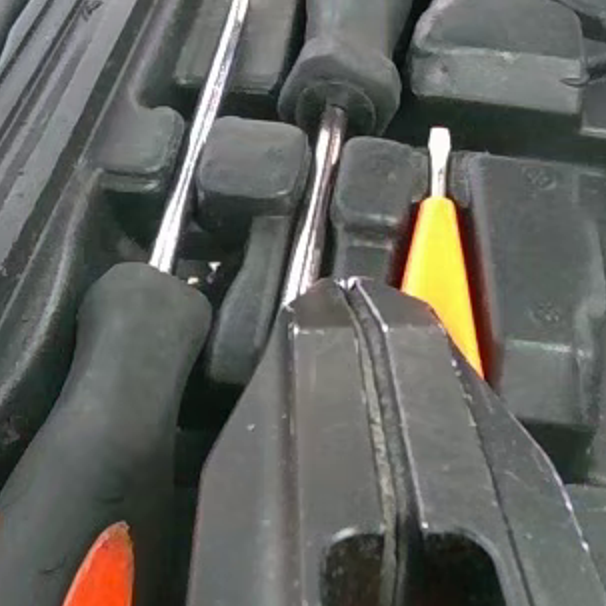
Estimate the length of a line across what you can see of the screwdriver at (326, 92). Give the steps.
True span ~ 2.1 cm
Opposite edges: (285, 83), (396, 108)
Span in the image = sqrt((396 - 285)**2 + (108 - 83)**2) = 114 px
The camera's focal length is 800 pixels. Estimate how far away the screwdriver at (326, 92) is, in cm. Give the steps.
Distance from the camera = focal length * true span / span in the image = 800 * 2.1 / 114 = 14.7 cm
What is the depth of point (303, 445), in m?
0.06
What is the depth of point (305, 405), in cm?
6.5
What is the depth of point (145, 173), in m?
0.13
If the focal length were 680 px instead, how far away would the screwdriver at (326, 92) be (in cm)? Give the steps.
Distance from the camera = focal length * true span / span in the image = 680 * 2.1 / 114 = 12.5 cm
